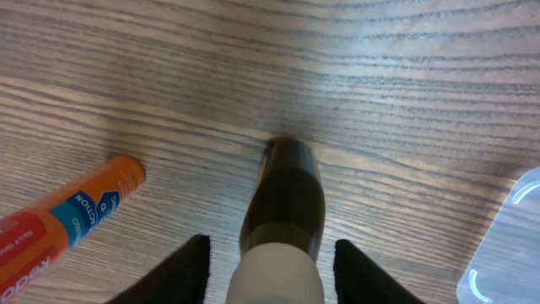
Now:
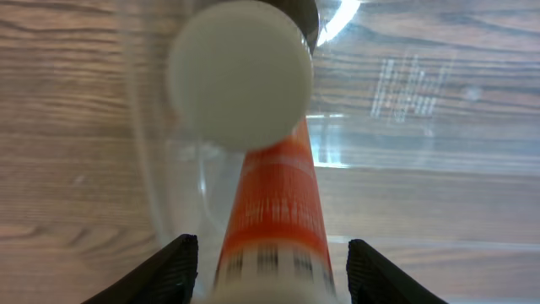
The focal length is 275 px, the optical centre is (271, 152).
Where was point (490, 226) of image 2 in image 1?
out of view
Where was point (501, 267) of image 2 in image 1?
out of view
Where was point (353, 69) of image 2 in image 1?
out of view
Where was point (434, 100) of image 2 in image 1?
out of view
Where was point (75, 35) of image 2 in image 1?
[360, 174]
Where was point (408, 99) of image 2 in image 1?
out of view
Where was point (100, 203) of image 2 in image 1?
out of view
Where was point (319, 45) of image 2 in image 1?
out of view
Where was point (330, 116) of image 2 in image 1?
out of view
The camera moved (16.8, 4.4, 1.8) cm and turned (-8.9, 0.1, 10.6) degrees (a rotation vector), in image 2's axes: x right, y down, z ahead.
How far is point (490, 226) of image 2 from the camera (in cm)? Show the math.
In image 1: out of view, so can't triangulate
Depth ≈ 22.0 cm
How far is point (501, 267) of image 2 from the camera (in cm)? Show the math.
In image 1: out of view, so can't triangulate
Depth ≈ 24.2 cm
